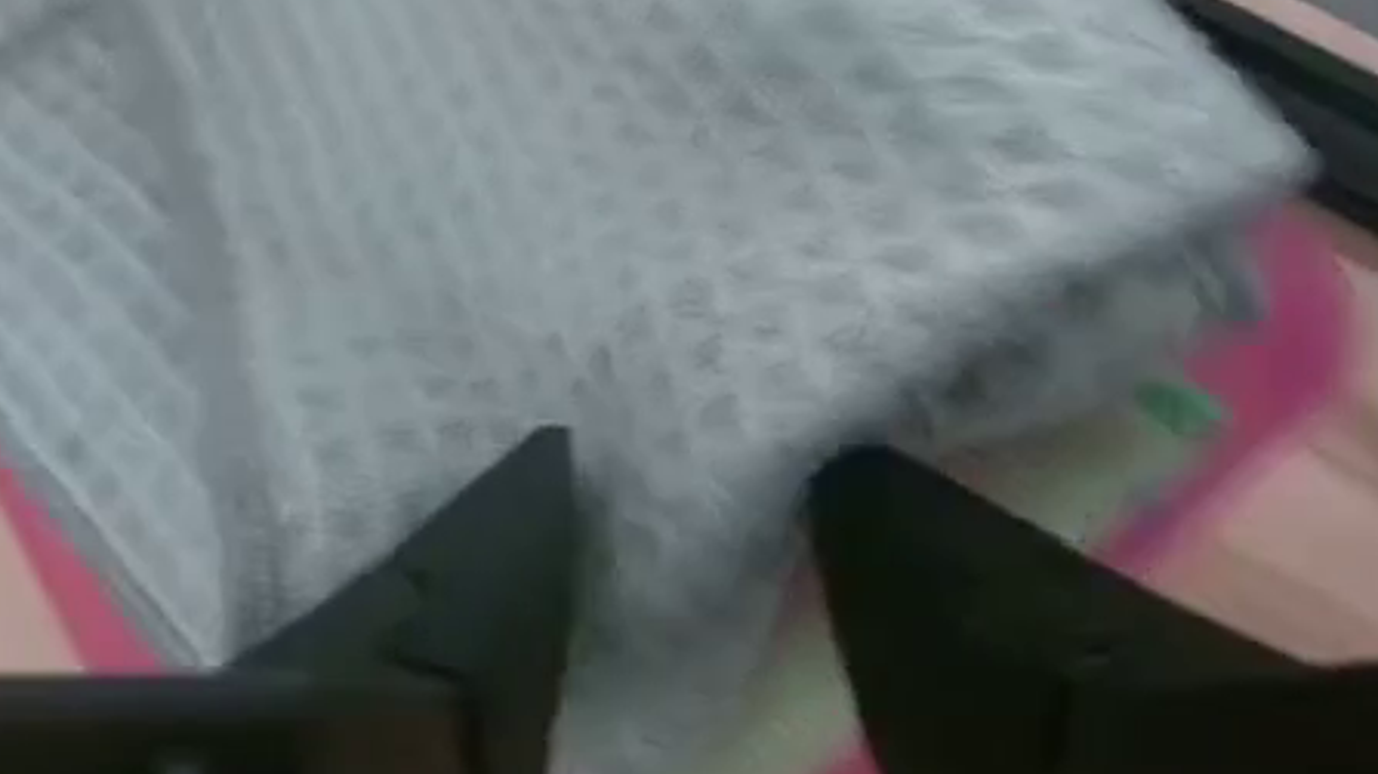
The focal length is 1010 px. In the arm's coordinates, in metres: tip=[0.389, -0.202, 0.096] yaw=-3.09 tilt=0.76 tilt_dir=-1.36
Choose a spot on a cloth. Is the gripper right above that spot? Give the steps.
Cloth: pixel (596, 84)
Where the gripper would land: (689, 460)
Offset right in the image: about -0.010 m
Offset up in the image: about 0.046 m
Image right, in the arm's axes = (cos(yaw), sin(yaw)) = (cos(-3.09), sin(-3.09)) = (-0.999, -0.052)
Image up, in the arm's axes = (-sin(yaw), cos(yaw)) = (0.052, -0.999)
Move = offset right * image right + offset up * image up = -0.010 * (-0.999, -0.052) + 0.046 * (0.052, -0.999) = (0.012, -0.045) m
New position = tip + move = (0.389, -0.202) + (0.012, -0.045) = (0.401, -0.247) m
Distance to move = sqrt(0.012^2 + (-0.045)^2) = 0.047 m
Lined up (within 0.02 m)? 0.047 >= 0.02, so no
